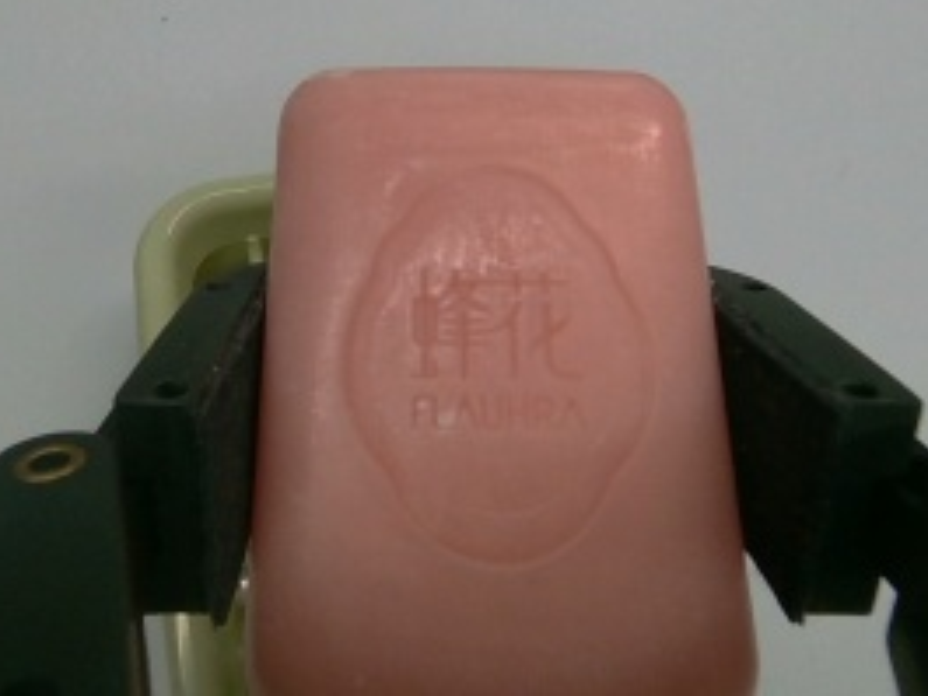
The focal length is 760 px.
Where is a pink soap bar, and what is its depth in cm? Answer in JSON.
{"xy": [495, 536], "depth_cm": 7.4}
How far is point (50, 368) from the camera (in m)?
0.177
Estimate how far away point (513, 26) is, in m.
0.245
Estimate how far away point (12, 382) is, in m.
0.174
